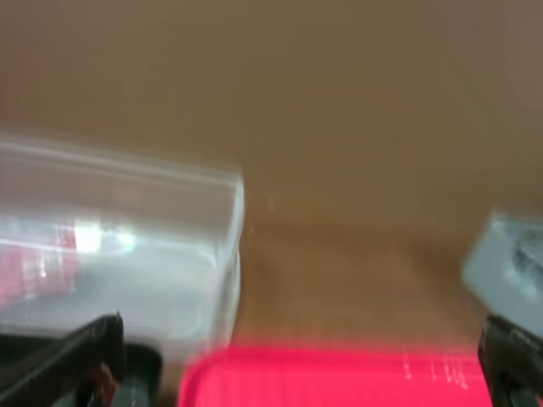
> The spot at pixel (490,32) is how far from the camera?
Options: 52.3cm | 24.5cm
52.3cm
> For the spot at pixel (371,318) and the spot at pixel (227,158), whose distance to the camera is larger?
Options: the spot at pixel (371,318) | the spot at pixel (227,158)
the spot at pixel (227,158)
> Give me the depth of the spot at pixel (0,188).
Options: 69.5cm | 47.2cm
47.2cm
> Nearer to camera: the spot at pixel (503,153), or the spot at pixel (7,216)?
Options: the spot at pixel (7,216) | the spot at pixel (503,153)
the spot at pixel (7,216)
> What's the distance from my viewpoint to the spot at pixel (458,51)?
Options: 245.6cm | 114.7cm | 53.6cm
53.6cm
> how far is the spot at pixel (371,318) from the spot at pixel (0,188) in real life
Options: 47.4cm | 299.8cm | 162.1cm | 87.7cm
47.4cm
